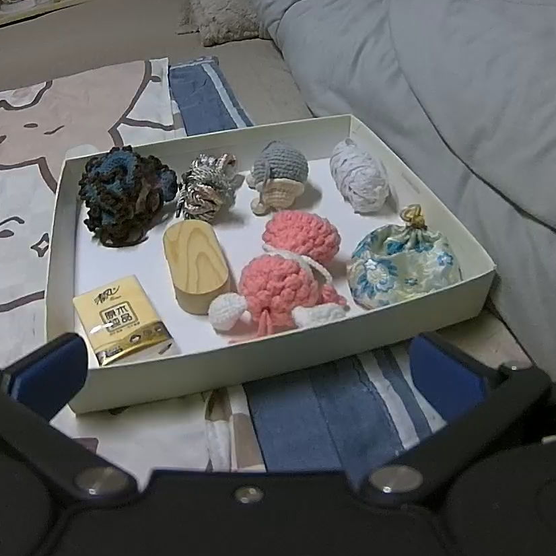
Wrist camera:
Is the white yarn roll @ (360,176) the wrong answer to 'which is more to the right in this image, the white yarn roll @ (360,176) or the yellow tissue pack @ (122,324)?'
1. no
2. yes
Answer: 1
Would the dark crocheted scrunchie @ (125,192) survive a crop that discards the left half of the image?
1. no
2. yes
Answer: 1
